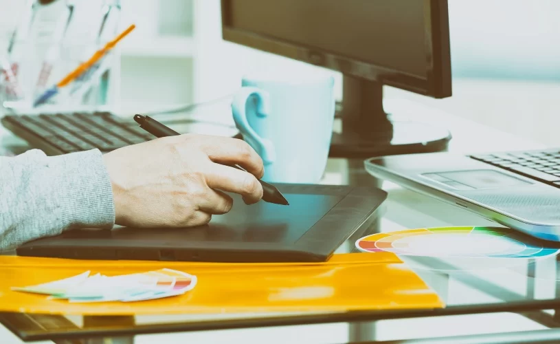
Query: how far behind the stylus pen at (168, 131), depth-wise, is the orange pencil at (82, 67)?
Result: About 0.491 m
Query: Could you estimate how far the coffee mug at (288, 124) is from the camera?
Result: About 1.215 m
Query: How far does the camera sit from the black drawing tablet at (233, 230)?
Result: About 1.018 m
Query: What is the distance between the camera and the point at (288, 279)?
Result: About 0.911 m
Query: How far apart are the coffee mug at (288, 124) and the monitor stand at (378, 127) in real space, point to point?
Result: About 0.312 m
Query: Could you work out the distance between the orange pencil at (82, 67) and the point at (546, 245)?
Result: About 0.814 m
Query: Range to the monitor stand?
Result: About 1.504 m
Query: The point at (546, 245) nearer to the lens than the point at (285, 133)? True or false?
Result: True
